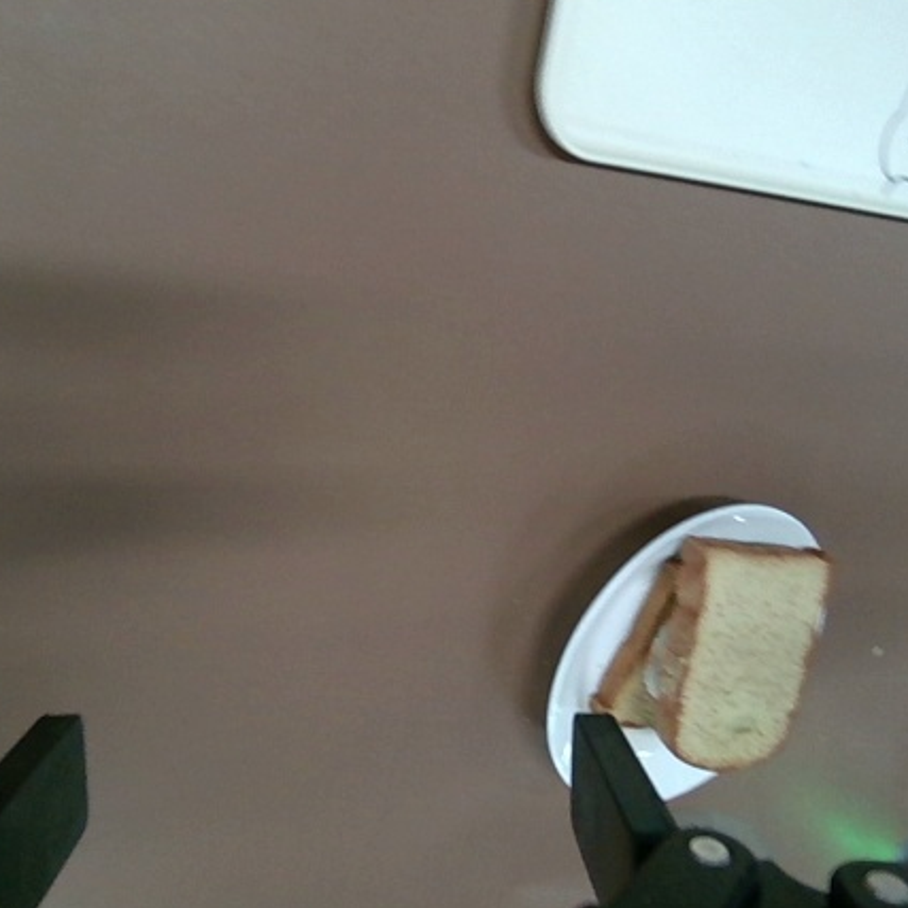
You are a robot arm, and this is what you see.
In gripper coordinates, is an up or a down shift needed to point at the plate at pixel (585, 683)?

Down

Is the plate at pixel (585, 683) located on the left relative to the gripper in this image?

Nope

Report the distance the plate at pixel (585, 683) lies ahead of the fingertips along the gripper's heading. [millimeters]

351 millimeters

